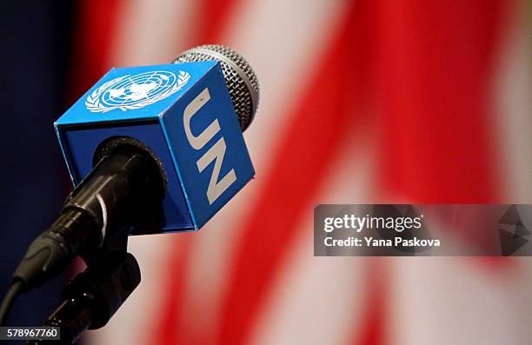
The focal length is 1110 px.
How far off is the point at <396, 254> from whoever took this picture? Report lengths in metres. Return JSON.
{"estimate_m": 0.745}
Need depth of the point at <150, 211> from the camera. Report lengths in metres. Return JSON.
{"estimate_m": 0.525}
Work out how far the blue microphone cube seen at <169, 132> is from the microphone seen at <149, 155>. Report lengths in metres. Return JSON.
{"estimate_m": 0.015}
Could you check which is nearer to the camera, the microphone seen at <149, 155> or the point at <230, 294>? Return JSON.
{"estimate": "microphone seen at <149, 155>"}
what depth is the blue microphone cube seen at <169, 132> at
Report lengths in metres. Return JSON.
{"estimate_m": 0.507}
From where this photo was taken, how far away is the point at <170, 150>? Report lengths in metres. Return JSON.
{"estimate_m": 0.507}
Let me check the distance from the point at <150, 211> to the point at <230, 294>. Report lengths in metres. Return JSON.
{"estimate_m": 0.249}
